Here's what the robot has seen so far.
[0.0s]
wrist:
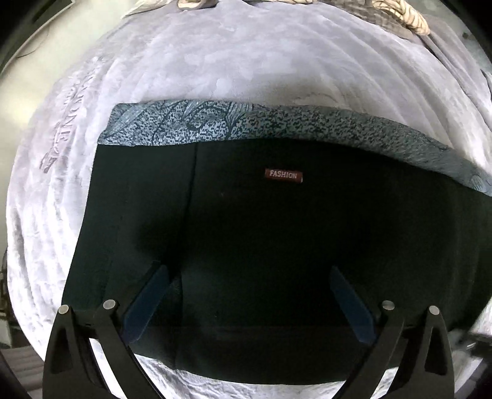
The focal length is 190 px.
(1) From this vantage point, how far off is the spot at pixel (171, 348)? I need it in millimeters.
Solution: 106 millimeters
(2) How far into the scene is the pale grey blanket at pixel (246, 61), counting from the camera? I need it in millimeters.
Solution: 125 millimeters
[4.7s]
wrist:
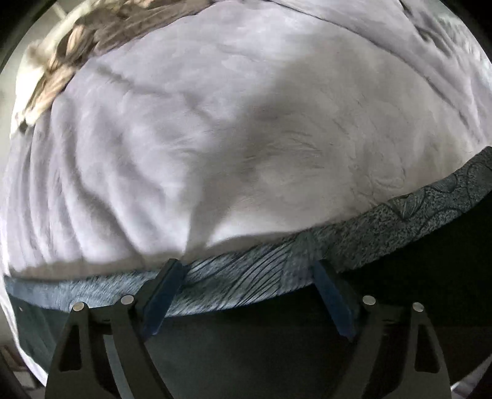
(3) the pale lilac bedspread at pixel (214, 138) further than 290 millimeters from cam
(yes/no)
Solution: No
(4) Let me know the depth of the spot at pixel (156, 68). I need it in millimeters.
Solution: 132 millimeters
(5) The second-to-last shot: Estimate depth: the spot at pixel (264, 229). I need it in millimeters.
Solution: 121 millimeters
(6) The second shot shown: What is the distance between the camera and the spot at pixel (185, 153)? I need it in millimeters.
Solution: 129 millimeters
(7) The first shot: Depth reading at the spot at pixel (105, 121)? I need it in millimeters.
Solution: 135 millimeters
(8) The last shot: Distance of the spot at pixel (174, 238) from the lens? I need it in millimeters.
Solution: 129 millimeters
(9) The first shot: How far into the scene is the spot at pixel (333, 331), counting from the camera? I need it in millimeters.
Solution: 103 millimeters
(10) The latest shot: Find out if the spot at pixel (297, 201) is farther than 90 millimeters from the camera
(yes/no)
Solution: Yes
